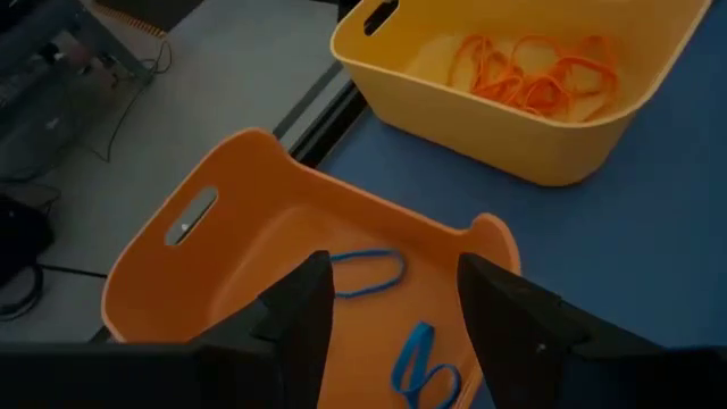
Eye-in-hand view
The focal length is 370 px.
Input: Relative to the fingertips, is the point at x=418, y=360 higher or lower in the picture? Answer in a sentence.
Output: The point at x=418, y=360 is lower in the picture.
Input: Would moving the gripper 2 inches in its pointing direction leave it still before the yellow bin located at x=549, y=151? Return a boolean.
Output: True
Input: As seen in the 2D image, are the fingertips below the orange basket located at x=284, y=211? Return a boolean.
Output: True.
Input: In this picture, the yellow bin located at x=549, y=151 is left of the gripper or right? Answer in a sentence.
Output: For alignment with the yellow bin located at x=549, y=151, the direction of travel is right.
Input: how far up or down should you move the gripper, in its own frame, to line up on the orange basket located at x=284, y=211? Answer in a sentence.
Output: The up/down offset of the orange basket located at x=284, y=211 from the tool axis, in the tool frame, is 0.047 metres down.
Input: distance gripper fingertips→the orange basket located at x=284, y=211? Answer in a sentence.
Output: Measured at the fingertips, my distance to the orange basket located at x=284, y=211 is 0.198 metres.
